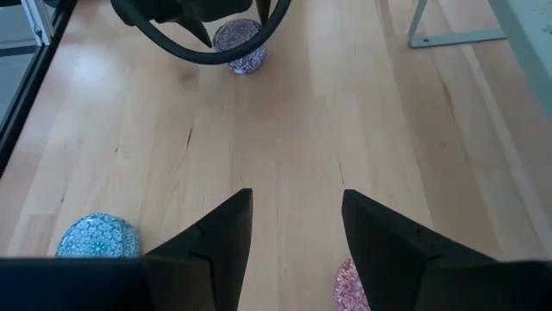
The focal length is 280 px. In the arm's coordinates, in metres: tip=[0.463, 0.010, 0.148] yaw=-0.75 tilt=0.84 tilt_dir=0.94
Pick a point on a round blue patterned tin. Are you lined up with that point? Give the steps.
Round blue patterned tin: pixel (102, 236)
Where the gripper would land if lowered vertically: (311, 254)
Gap right in the picture ≈ -0.176 m
Gap up in the picture ≈ 0.013 m
Picture right, in the arm's axes = (cos(yaw), sin(yaw)) = (cos(-0.75), sin(-0.75)) = (0.732, -0.682)
Picture up, in the arm's axes = (-sin(yaw), cos(yaw)) = (0.682, 0.732)
Move = gap right × picture right + gap up × picture up = -0.176 × (0.732, -0.682) + 0.013 × (0.682, 0.732) = (-0.120, 0.130) m
New position = tip + move = (0.463, 0.010) + (-0.120, 0.130) = (0.343, 0.140) m
Distance to move = √((-0.120)² + 0.130²) = 0.177 m
Lined up (within 0.02 m)? 0.177 ≥ 0.02, so no
